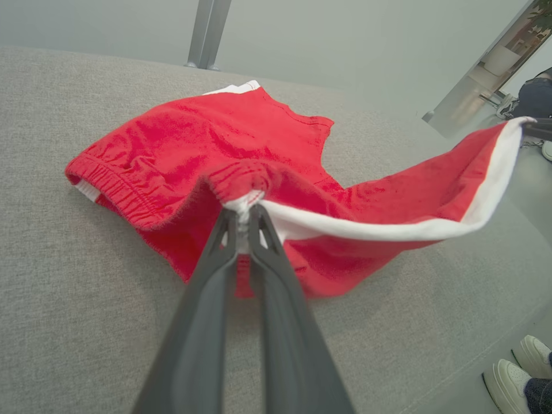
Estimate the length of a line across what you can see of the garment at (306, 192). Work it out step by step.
Physical size ≈ 28.4 cm
Endpoints: (70, 161), (491, 217)
Size in the image = √((491 − 70)² + (217 − 161)²) = 425 px
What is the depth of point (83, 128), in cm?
26.3
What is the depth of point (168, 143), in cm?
26.8
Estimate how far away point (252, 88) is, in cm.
40.0
